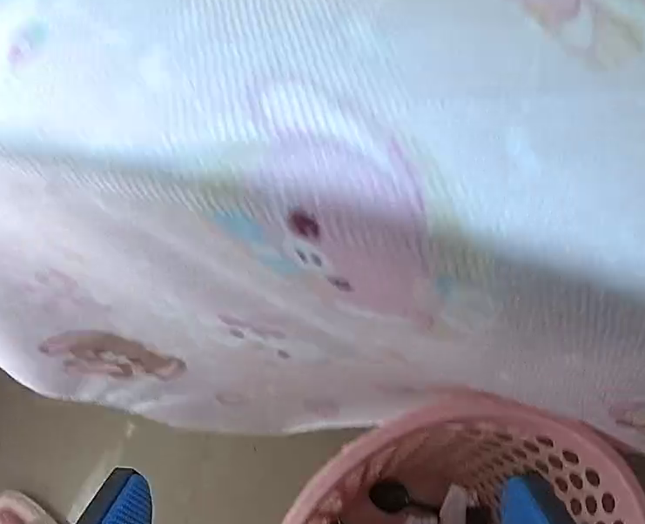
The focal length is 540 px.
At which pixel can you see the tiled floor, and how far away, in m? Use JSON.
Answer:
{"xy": [211, 520], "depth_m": 0.441}

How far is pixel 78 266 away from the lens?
153 millimetres

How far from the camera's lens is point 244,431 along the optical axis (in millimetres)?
397

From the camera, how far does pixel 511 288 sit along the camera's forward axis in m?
0.089

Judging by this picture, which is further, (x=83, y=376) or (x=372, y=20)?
(x=83, y=376)

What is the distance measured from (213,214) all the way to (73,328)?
164 millimetres

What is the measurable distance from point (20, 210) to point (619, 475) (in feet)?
1.055

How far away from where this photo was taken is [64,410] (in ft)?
1.553

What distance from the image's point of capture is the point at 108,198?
97 mm

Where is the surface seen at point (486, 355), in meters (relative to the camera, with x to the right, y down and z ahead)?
(0.044, 0.024, 0.136)

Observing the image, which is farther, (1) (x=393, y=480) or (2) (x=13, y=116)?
(1) (x=393, y=480)

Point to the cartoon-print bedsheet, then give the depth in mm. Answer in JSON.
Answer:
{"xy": [328, 100], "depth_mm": 95}

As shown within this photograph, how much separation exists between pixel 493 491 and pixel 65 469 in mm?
403

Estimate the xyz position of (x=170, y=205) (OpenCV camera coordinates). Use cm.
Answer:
(-2.7, -1.1, 9.4)

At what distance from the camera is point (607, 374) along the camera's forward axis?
0.379ft

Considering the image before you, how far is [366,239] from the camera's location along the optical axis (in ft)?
0.289

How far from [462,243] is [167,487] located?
454mm

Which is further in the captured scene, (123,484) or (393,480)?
(393,480)

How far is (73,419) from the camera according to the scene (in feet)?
1.543
